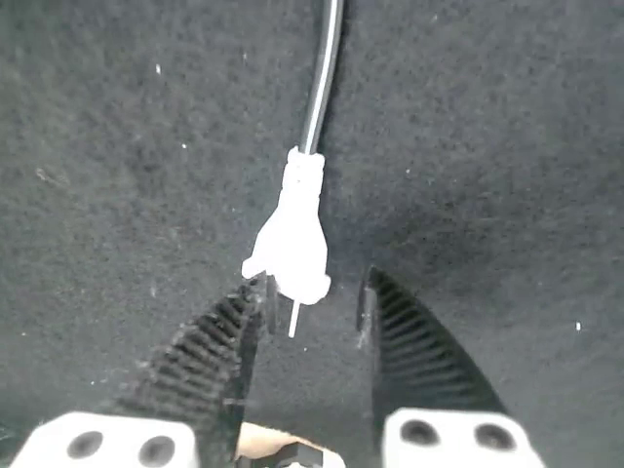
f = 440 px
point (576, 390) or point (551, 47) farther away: Point (576, 390).
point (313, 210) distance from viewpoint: 0.121 m.
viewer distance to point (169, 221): 0.129 m.
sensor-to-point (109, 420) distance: 0.081 m.
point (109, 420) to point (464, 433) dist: 0.064 m.
